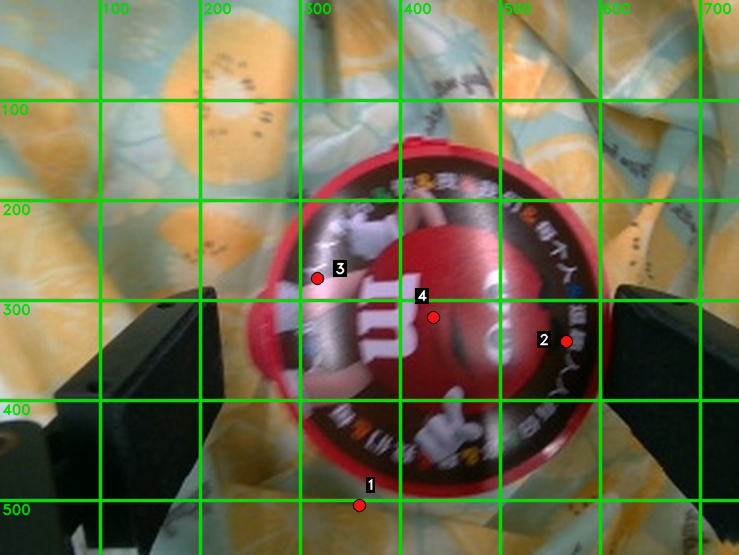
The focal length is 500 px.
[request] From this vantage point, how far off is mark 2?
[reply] 0.088 m.
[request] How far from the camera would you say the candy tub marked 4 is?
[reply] 0.088 m.
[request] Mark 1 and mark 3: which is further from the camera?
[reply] Mark 1.
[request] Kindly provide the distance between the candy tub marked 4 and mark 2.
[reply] 0.024 m.
